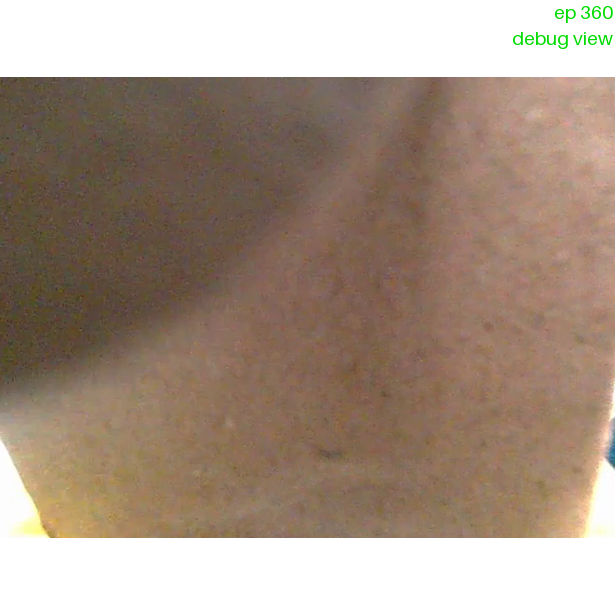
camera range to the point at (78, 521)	2.7 in
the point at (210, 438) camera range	2.4 in
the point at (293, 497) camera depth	2.4 in
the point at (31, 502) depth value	2.7 in
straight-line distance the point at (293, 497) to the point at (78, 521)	1.2 in
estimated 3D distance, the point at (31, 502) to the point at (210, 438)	1.1 in
